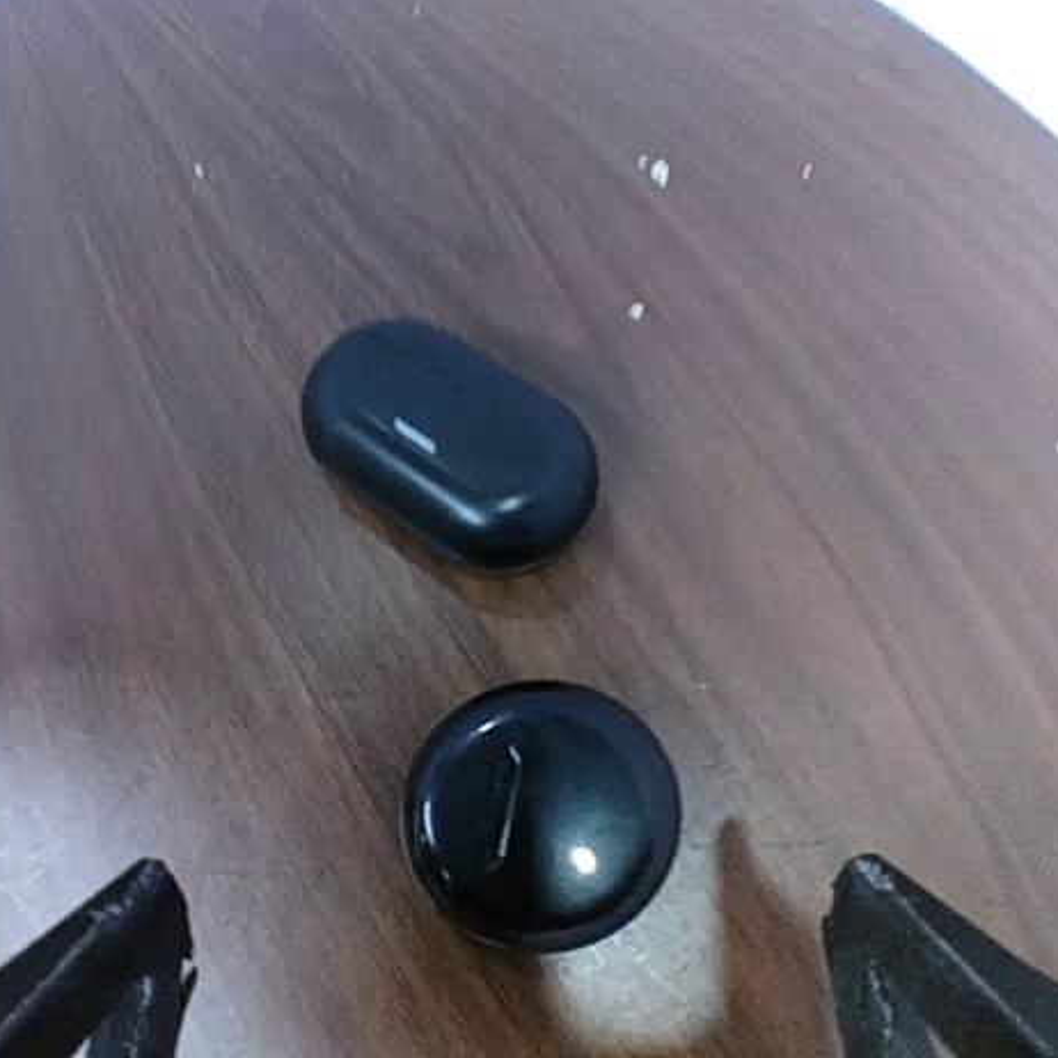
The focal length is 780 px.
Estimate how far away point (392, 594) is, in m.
0.16
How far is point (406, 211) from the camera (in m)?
0.20
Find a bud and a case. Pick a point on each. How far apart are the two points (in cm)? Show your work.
Bud: at (543, 811), depth ≈ 12.1 cm
Case: at (447, 440), depth ≈ 14.8 cm
Offset across the image ≈ 6.5 cm
Depth offset = 14.8 - 12.1 = 2.7 cm
Total distance = sqrt(offset across the image^2 + depth offset^2) = sqrt(6.5^2 + 2.7^2) = 7.0 cm
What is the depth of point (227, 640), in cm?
15.5
